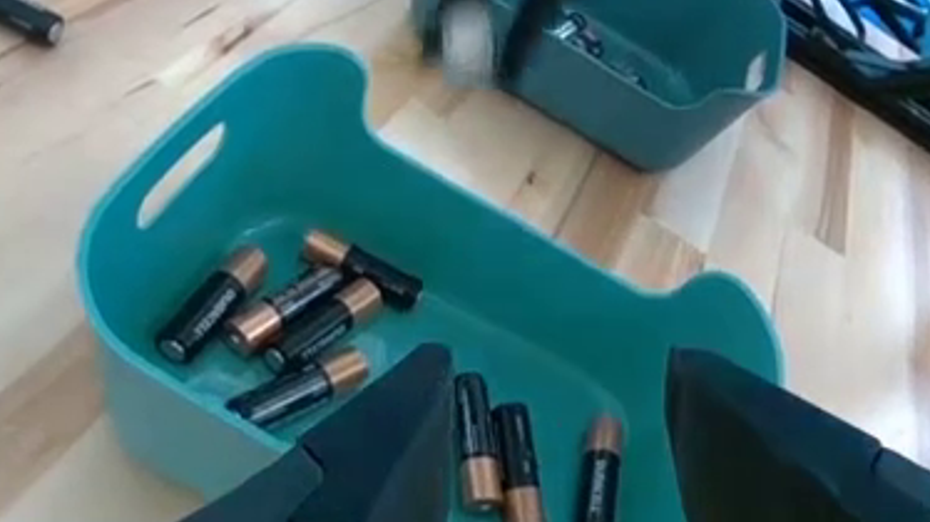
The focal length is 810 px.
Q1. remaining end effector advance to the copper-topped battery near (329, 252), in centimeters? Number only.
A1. 19.0

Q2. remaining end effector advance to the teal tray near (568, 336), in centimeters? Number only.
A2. 19.8

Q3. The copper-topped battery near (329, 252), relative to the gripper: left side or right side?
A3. left

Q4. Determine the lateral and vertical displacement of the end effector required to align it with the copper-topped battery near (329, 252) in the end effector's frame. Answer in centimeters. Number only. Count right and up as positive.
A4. -7.1, -5.0

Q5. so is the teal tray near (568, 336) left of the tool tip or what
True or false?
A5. false

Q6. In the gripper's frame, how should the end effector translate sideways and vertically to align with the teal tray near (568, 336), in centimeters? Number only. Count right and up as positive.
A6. 2.1, -9.0

